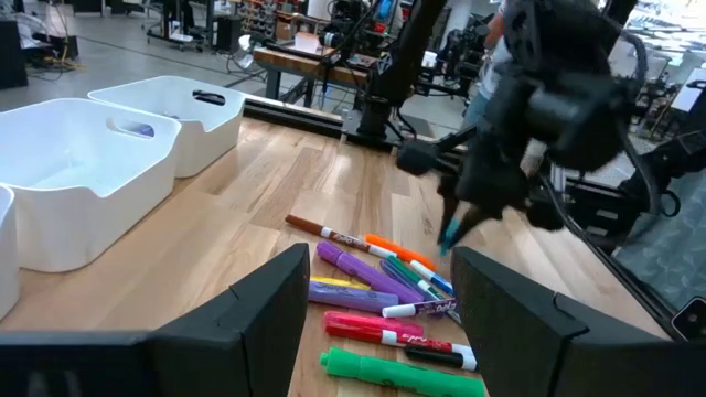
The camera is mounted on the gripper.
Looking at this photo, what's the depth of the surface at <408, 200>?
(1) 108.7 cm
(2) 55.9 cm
(2)
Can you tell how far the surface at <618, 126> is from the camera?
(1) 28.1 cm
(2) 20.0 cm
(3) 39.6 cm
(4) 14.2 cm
(1)
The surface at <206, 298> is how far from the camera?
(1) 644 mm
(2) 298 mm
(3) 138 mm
(2)
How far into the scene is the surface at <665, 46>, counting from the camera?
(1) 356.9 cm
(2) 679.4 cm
(1)
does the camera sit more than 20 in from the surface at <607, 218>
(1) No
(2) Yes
(2)
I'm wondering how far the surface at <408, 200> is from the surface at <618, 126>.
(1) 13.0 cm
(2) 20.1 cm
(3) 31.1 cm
(3)
